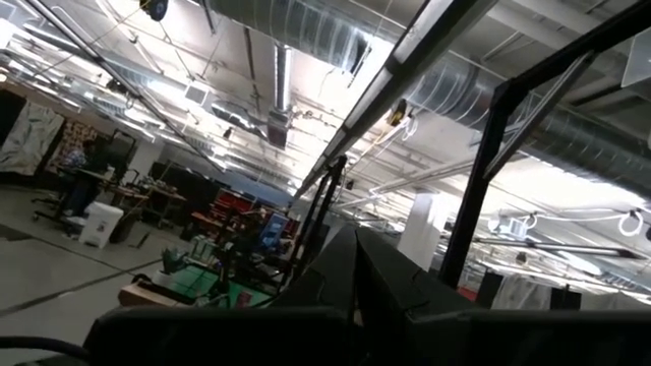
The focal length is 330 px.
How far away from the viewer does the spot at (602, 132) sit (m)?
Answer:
Around 2.393 metres
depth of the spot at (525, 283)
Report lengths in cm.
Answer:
Around 314.0 centimetres
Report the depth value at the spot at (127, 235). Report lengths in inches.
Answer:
Around 209.6 inches
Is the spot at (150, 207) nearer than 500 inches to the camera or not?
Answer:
Yes
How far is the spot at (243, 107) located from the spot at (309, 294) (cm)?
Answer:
Around 546.5 centimetres
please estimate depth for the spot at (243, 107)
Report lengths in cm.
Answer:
Around 521.0 centimetres
